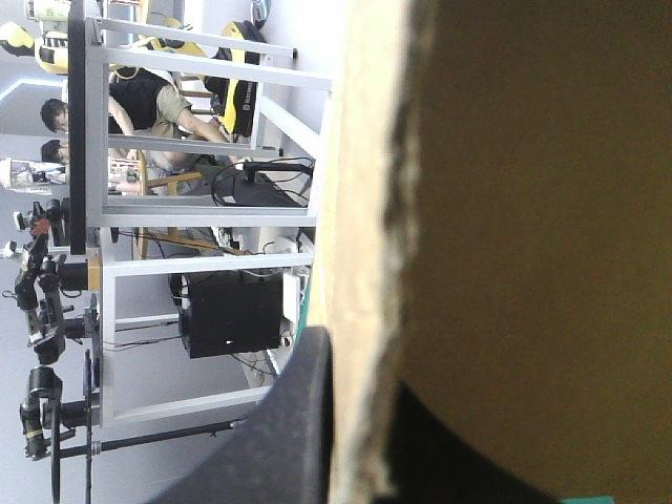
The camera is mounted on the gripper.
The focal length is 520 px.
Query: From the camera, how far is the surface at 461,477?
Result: 6.2 centimetres
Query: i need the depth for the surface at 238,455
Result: 7.0 centimetres
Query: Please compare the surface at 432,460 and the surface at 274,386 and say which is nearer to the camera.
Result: the surface at 432,460
